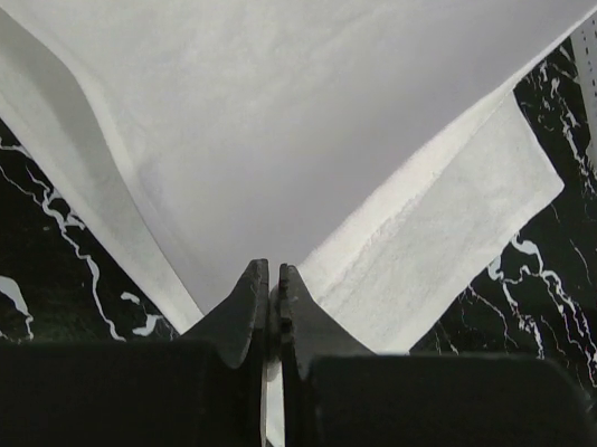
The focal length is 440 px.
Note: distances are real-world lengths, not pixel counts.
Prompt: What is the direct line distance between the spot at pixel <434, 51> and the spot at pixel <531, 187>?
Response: About 18.3 cm apart.

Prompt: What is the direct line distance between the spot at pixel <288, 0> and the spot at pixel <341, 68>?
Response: About 6.2 cm apart.

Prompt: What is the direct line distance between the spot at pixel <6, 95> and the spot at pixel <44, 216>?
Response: About 7.3 cm apart.

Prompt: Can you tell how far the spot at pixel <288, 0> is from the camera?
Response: Somewhere near 30.9 cm.

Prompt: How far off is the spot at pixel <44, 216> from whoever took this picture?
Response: Maybe 24.6 cm.

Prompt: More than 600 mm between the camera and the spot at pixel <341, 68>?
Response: no

